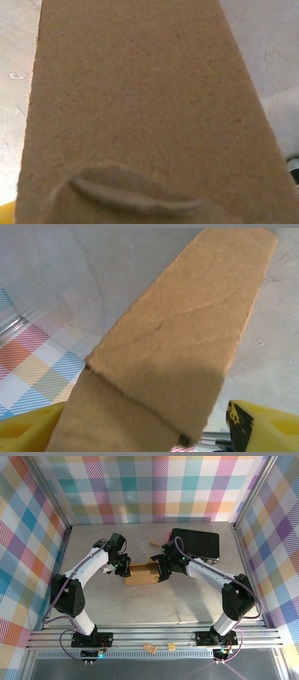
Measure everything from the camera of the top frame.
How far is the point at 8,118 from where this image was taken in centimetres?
25.5

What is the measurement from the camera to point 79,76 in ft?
0.224

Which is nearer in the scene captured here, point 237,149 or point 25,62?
point 237,149

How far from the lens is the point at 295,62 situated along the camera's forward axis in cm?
23.3

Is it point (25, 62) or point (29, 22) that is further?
point (25, 62)

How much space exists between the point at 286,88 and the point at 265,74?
0.028 metres

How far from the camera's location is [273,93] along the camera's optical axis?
26.1 centimetres

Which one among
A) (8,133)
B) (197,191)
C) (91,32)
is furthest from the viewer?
(8,133)

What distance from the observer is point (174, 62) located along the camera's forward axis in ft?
0.225

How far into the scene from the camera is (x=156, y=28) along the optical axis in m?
0.074

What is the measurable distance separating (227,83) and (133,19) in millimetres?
27

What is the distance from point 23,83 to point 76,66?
170 mm

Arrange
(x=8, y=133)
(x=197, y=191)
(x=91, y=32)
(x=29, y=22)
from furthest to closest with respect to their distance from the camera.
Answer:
(x=8, y=133) > (x=29, y=22) > (x=91, y=32) > (x=197, y=191)

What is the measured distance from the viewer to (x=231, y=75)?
6.6cm

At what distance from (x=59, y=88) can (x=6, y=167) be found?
10.98 inches

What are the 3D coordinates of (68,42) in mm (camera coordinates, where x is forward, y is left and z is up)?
(74, 18, 16)

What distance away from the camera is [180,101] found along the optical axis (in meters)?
0.063

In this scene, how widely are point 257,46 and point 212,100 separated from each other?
0.555 feet

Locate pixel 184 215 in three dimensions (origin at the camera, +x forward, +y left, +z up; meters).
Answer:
(0.052, -0.005, -0.016)

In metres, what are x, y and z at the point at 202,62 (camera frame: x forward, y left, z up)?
(0.068, -0.011, 0.010)

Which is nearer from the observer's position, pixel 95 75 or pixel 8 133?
pixel 95 75

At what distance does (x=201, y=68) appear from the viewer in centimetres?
6.7
